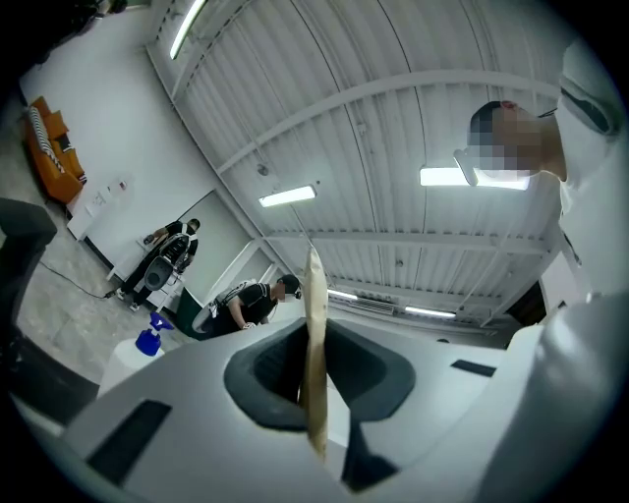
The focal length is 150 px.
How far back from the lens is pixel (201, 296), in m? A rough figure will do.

About 2.70 m

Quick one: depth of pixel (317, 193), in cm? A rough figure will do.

About 222 cm

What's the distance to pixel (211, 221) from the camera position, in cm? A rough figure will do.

About 282 cm

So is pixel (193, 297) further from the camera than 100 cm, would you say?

Yep

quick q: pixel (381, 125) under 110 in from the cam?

Yep

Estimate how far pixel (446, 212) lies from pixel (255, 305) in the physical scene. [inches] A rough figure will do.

About 97 in

